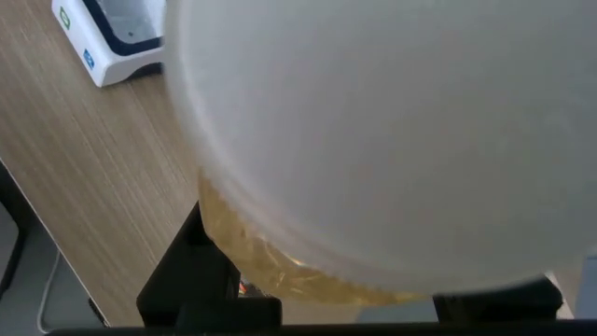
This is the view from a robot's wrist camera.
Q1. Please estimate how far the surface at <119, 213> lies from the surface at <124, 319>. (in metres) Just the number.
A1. 0.104

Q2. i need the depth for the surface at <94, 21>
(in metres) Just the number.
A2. 0.289

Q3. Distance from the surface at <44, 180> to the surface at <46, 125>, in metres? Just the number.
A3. 0.055

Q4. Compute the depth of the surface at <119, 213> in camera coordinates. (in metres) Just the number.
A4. 0.313

